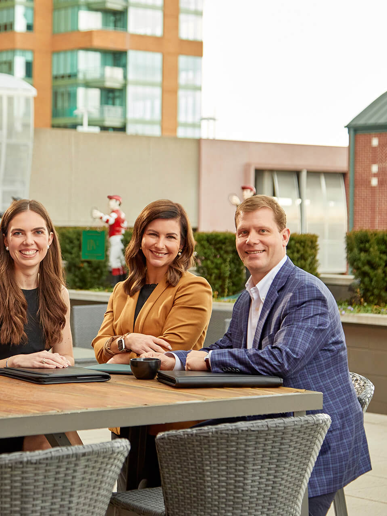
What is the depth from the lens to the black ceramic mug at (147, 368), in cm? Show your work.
Edge pixels: (129, 365), (160, 365)
True size parallel to the image plane: about 11.5 cm
Apparent size = 160 - 129 = 31 px
Focal length: about 890 px
Depth = focal length * true size / apparent size = 890 * 11.5 / 31 = 330.2 cm
